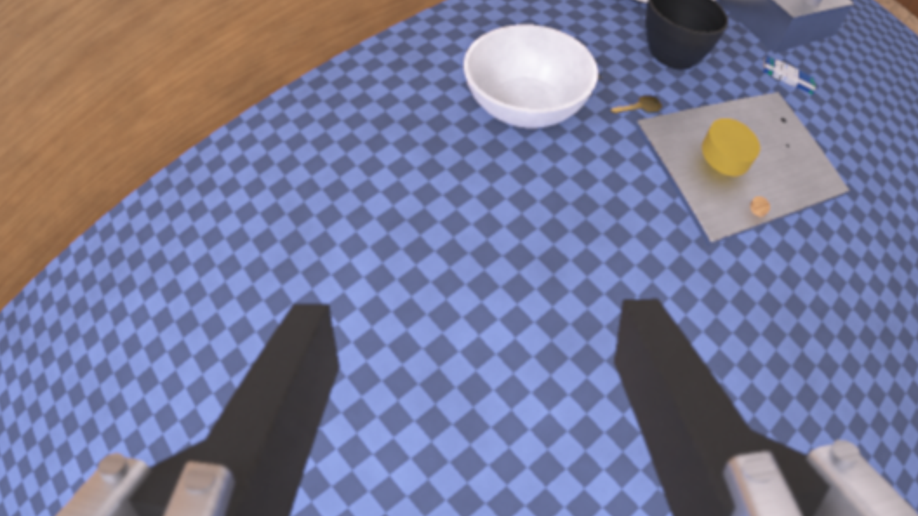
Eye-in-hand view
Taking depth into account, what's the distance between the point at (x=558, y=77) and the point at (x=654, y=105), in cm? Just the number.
9.4
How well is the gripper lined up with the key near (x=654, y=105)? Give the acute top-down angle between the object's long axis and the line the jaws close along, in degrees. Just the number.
16
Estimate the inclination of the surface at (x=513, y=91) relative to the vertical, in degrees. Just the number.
88
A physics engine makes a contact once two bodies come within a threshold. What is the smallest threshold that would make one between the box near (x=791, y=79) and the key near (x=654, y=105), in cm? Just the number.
15.7
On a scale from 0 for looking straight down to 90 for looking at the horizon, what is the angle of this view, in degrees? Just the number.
27
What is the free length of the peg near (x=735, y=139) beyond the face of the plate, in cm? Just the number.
2.1
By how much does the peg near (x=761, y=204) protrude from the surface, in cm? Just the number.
0.6
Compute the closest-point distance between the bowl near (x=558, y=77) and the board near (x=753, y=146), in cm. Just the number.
5.3
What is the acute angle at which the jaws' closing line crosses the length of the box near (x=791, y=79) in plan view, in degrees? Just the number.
24
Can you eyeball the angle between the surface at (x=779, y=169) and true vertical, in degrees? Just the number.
90
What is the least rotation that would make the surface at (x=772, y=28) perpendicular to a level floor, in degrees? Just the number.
0
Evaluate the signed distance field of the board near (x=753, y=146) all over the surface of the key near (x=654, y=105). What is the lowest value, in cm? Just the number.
1.0
